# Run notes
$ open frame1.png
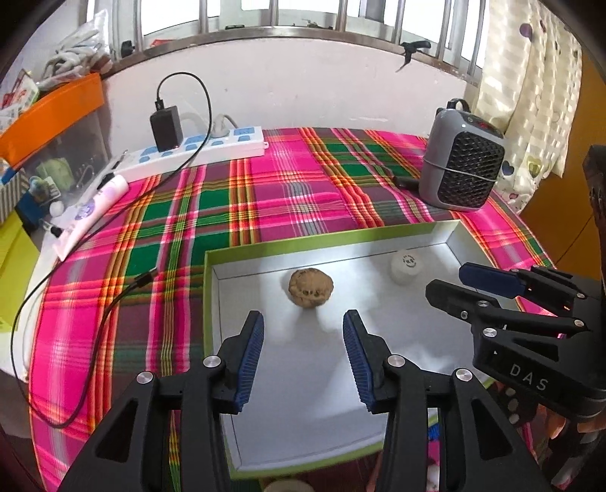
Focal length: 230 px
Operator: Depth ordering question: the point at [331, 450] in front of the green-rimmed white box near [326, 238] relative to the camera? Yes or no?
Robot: yes
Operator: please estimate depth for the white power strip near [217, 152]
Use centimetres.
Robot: 30.1 centimetres
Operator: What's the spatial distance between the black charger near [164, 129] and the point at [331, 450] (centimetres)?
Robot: 41.3 centimetres
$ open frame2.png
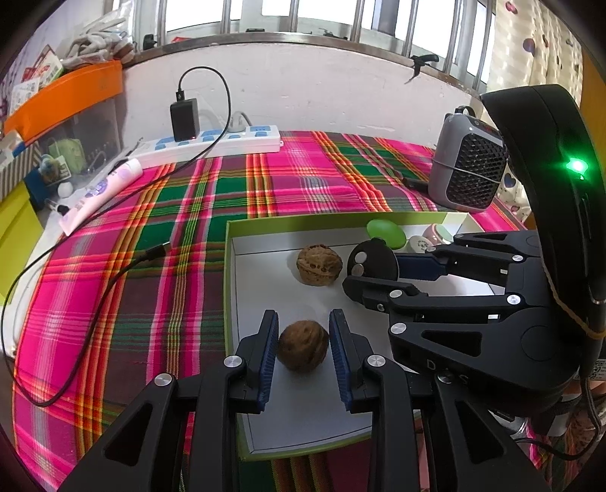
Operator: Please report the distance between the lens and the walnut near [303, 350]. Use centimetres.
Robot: 11.3 centimetres
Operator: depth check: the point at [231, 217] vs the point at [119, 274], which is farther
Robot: the point at [231, 217]
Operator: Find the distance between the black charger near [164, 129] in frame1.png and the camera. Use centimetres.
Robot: 26.4 centimetres
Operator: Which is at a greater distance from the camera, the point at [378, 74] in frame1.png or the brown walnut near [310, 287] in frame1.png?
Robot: the point at [378, 74] in frame1.png
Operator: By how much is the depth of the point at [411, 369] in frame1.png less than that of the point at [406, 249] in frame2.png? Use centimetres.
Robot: 11.6 centimetres
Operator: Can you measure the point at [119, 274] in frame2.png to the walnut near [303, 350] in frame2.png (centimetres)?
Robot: 15.5 centimetres
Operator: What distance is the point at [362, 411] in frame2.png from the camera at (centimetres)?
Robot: 6.5 centimetres
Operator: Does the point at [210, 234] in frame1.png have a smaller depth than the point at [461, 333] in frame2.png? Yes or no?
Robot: no
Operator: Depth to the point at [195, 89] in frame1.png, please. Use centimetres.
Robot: 34.3 centimetres
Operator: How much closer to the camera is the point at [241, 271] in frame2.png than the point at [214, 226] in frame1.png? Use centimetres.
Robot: 5.1 centimetres
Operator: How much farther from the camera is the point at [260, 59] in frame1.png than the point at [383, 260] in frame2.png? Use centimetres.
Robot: 18.1 centimetres
